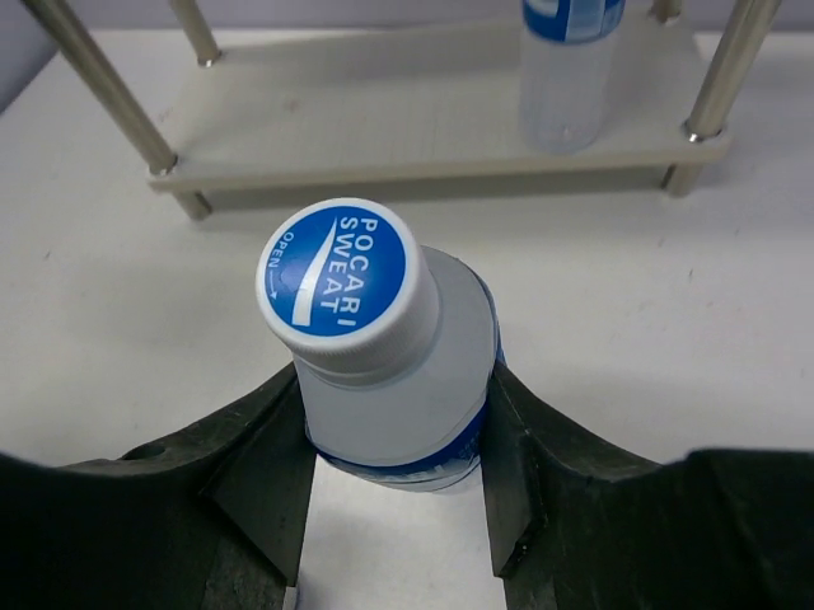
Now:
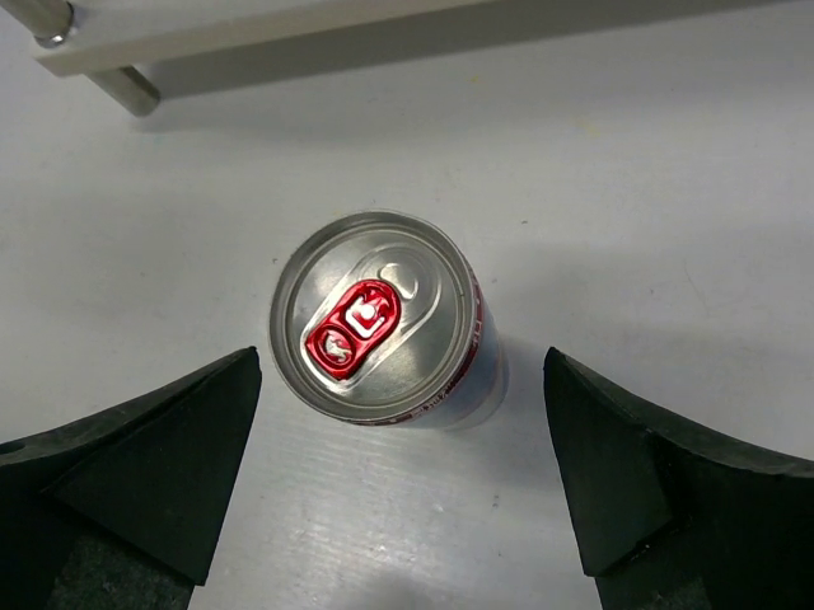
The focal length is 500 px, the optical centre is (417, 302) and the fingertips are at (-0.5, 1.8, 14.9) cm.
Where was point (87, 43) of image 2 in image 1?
[181, 177]
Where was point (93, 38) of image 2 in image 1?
[185, 174]
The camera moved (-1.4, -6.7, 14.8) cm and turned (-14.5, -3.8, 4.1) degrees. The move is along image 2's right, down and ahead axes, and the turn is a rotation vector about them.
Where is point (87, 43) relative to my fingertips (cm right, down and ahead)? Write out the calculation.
Same point in image 1: (181, 177)
Lens distortion: small
Corrected for the turn = (181, 177) rotated by (14.5, 3.8, -4.1) degrees = (186, 55)
Disparity in x = 186 - 87 = 99 px
Pixels from centre = 186 - 417 = -231 px
Depth = (focal length · move right - pixels from centre · move ahead) / disparity = (500 · (-1.4) - (-231) · 14.8) / 99 = (-700 - (-3418.8)) / 99 = 2718.8 / 99 = 27.5 cm
Right of the camera ≈ -18.4 cm
Down from the camera ≈ -14.4 cm
Offset = (right, down, depth) - fingertips = (-18.4, -14.4, 27.5) - (-0.5, 1.8, 14.9) = (-17.9, -16.2, 12.6) cm
Between the fingers? no
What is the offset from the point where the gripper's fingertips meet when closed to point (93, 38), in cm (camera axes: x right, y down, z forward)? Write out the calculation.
Same point in image 1: (185, 174)
Lens distortion: small
Corrected for the turn = (185, 174) rotated by (14.5, 3.8, -4.1) degrees = (190, 51)
Disparity in x = 190 - 93 = 97 px
Pixels from centre = 190 - 417 = -227 px
Depth = (focal length · move right - pixels from centre · move ahead) / disparity = (500 · (-1.4) - (-227) · 14.8) / 97 = (-700 - (-3359.6)) / 97 = 2659.6 / 97 = 27.4 cm
Right of the camera ≈ -18.0 cm
Down from the camera ≈ -14.7 cm
Offset = (right, down, depth) - fingertips = (-18.0, -14.7, 27.4) - (-0.5, 1.8, 14.9) = (-17.5, -16.5, 12.5) cm
Between the fingers? no
